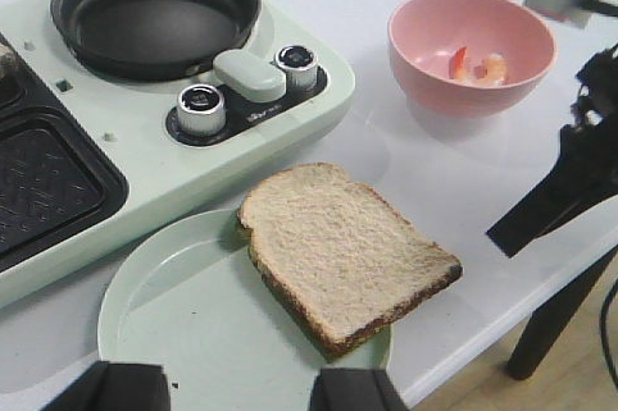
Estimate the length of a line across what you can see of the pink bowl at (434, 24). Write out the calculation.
True size ~ 13.1 cm
Edge pixels: (390, 54), (554, 54)
Size in the image = 554 - 390 = 164 px
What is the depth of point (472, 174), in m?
0.51
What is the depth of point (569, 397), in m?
1.29
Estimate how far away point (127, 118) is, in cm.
44.8
